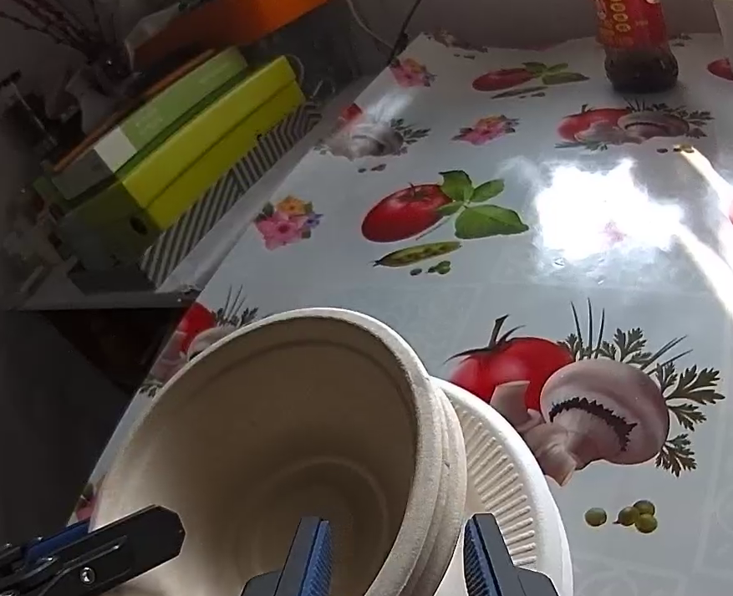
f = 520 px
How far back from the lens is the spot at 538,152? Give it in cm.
35.0 cm, roughly.
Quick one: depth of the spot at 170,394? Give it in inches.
About 7.2 in.
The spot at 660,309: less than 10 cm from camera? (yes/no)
No.
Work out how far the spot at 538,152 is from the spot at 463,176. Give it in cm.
~5.8 cm
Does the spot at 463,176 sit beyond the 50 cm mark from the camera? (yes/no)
No.
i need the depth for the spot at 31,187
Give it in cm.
Roughly 84.2 cm from the viewpoint.
